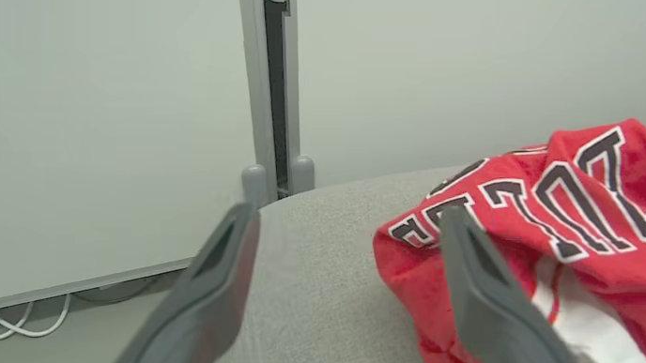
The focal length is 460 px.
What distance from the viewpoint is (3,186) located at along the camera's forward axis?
0.639 metres

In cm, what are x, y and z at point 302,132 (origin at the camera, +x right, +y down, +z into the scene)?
(-3.2, -7.8, 73.8)

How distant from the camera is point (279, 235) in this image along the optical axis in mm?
421

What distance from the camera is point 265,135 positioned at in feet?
2.373

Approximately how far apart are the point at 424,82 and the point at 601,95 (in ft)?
1.339

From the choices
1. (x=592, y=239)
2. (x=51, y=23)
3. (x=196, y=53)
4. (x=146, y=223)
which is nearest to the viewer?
(x=592, y=239)

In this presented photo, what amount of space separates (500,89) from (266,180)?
0.442 meters

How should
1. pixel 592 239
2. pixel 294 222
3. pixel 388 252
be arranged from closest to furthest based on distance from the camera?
pixel 592 239
pixel 388 252
pixel 294 222

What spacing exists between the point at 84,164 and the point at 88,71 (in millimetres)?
134

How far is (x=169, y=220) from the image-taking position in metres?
0.747

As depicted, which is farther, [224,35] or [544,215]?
[224,35]

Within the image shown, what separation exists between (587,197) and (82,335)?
792 millimetres

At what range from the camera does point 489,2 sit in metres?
0.705

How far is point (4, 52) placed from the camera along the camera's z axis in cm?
56.0

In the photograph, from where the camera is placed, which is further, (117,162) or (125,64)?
(117,162)

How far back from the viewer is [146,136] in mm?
665

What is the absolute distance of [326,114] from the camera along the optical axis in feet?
2.398

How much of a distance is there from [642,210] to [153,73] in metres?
0.585

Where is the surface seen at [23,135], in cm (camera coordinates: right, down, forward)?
(-39.0, -6.0, 61.5)

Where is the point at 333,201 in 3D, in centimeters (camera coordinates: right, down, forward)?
(1.1, 2.0, 45.9)

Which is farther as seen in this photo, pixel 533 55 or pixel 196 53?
pixel 533 55

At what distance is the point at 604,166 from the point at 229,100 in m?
0.543

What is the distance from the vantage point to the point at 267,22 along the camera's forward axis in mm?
640
